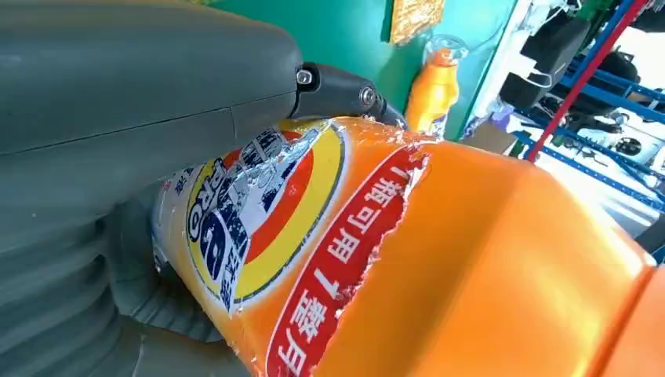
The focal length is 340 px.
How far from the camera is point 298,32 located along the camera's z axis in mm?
319

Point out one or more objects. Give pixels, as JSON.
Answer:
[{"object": "labelled bottle", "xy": [470, 260]}]
